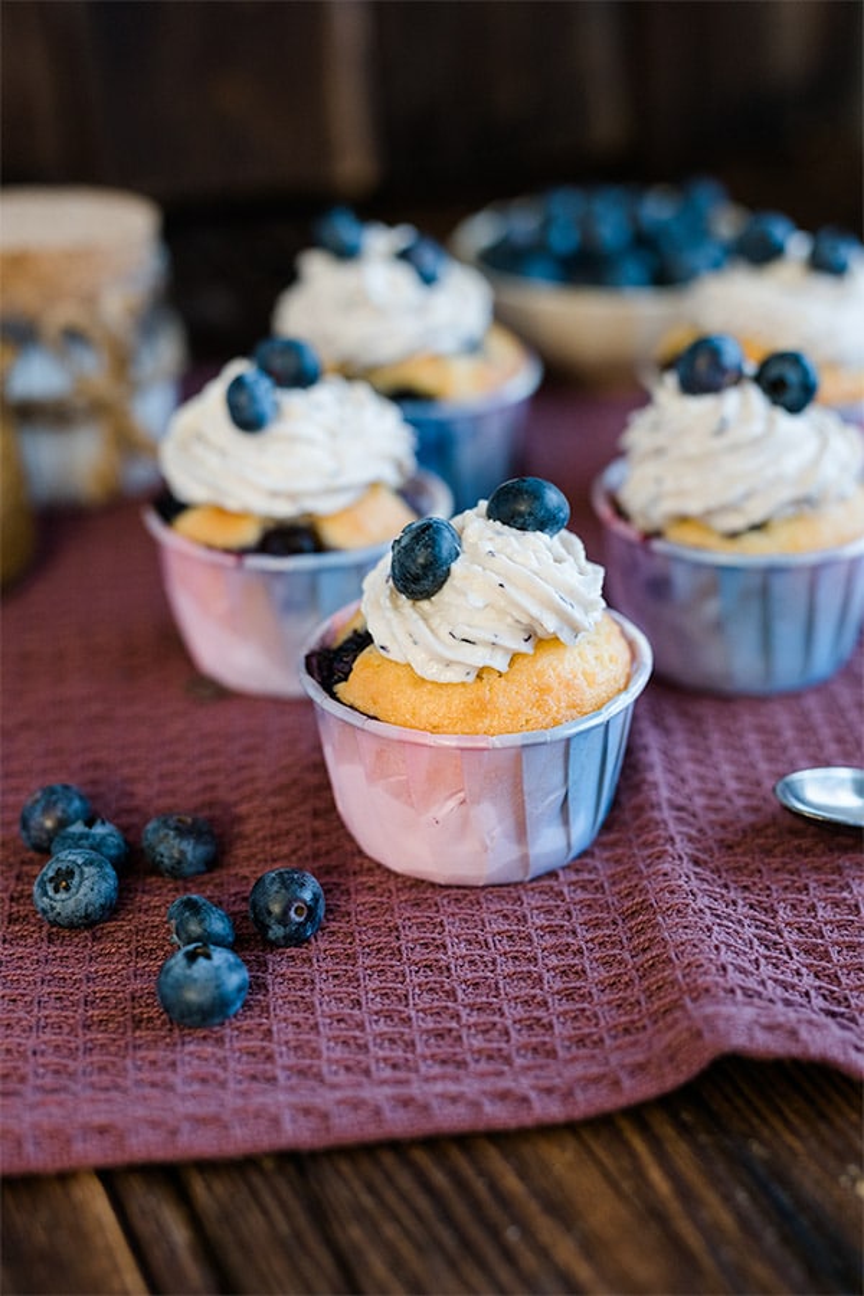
Prompt: Need depth of the foil baking cup at x=475, y=784 from the camera. Measure in millimetres. Use a full sentence.
Response: The scene depth at the foil baking cup at x=475, y=784 is 424 mm.

Prompt: Is the blueberry on frosting at x=424, y=556 nearer to the camera than the swirl of white frosting at x=288, y=450, or the other way round? Use a full sentence.
Response: Of the blueberry on frosting at x=424, y=556 and the swirl of white frosting at x=288, y=450, the one nearer the lens is the blueberry on frosting.

Prompt: distance camera the spot at pixel x=43, y=928
Measure in millimetres. Use a full sentence.
Response: The spot at pixel x=43, y=928 has a depth from the camera of 429 mm.

Prompt: depth of the fresh blueberry at x=202, y=985
Measure in millimetres. Use a full sentence.
Response: The photo places the fresh blueberry at x=202, y=985 at a depth of 399 mm.

Prompt: I need to know: is the spot at pixel x=131, y=58 over 300 mm from the camera? Answer yes or no.
Response: yes

Prompt: Compute the depth of the frosted cupcake at x=477, y=694 in camera coordinates. Measure in millimetres. Use a full sentence.
Response: Measured from the camera, the frosted cupcake at x=477, y=694 is 425 mm away.

Prompt: What distance is there between the foil baking cup at x=475, y=784 and the spot at pixel x=43, y=928 in millimetres? Use a full sentence.
Response: The direct distance between the foil baking cup at x=475, y=784 and the spot at pixel x=43, y=928 works out to 93 mm.

Prompt: I need the actual distance from the frosted cupcake at x=477, y=694 to the blueberry on frosting at x=424, y=556, not the on-screen one. Measure in millimetres. Use a full sentence.
Response: Measured in 3D, the distance from the frosted cupcake at x=477, y=694 to the blueberry on frosting at x=424, y=556 is 30 mm.

